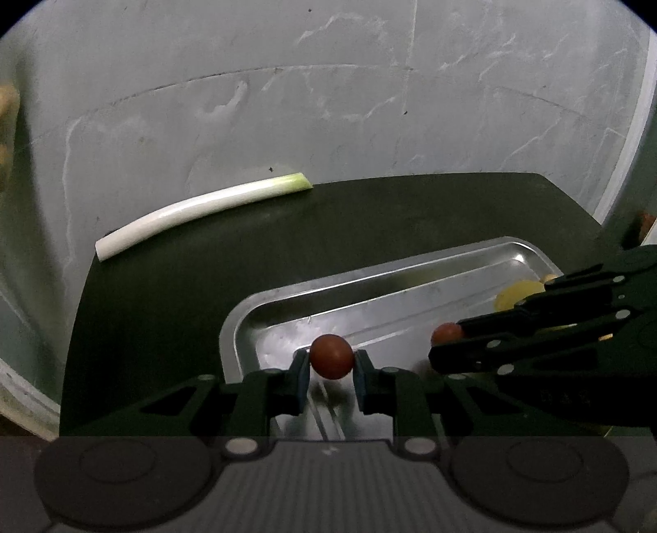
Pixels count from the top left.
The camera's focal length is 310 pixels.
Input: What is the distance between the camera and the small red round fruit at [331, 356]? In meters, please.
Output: About 0.154 m.
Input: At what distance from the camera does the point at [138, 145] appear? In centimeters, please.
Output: About 23.4 cm.
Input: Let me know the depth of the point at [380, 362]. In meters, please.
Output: About 0.190 m.
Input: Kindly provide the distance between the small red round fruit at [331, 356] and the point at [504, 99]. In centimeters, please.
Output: About 40.6 cm.
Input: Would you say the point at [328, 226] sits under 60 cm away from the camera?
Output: Yes.
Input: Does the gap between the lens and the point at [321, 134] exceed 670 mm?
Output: No.
